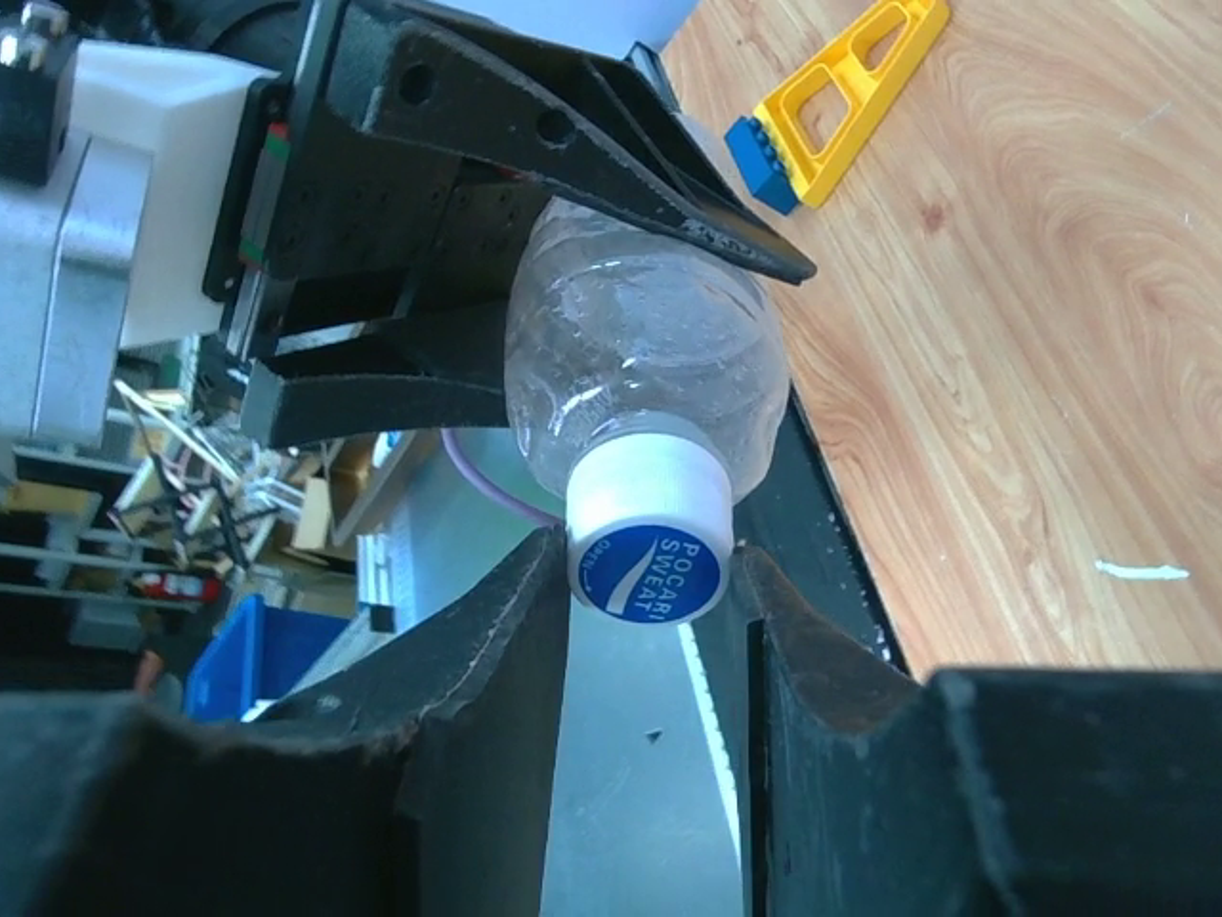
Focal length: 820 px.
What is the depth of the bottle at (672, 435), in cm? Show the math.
Real span ≈ 6.1 cm
Edge pixels: (506, 380), (767, 467)
Span in the image = √((767 − 506)² + (467 − 380)²) = 275 px
Depth = focal length × real span ÷ span in the image = 820 × 6.1 ÷ 275 = 18.2 cm
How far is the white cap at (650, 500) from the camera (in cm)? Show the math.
Real span ≈ 3.3 cm
Edge pixels: (650, 434), (650, 621)
Span in the image = 621 − 434 = 187 px
Depth = focal length × real span ÷ span in the image = 820 × 3.3 ÷ 187 = 14.5 cm
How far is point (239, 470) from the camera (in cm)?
309.5
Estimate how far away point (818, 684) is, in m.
0.079
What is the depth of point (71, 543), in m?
4.044
